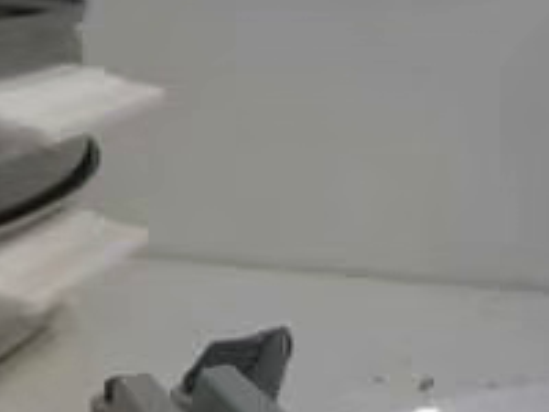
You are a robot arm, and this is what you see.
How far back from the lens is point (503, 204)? around 62.8 cm
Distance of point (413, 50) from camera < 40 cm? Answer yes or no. no
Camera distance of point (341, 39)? around 62.9 cm
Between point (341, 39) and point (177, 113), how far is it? around 13.5 cm
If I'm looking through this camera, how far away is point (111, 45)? around 68.2 cm
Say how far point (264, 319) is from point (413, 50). around 20.6 cm
